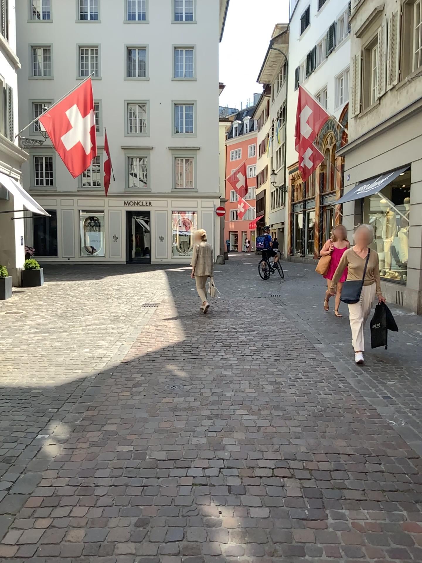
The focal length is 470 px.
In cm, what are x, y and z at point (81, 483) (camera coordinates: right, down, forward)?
(-80, 125, 288)

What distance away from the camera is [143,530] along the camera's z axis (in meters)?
2.43

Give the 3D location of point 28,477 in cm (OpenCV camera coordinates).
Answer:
(-117, 126, 298)

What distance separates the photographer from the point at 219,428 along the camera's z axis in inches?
143

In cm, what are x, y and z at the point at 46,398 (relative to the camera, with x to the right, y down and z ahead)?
(-155, 110, 437)

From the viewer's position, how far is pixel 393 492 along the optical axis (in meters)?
2.81

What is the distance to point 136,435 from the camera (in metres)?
3.54

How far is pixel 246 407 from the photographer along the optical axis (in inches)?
161

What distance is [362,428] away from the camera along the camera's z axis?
3.73 m

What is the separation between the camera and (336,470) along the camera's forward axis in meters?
3.05

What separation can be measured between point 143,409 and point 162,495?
136cm

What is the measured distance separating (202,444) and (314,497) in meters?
0.93

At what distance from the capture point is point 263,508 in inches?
103

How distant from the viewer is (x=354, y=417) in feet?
12.9
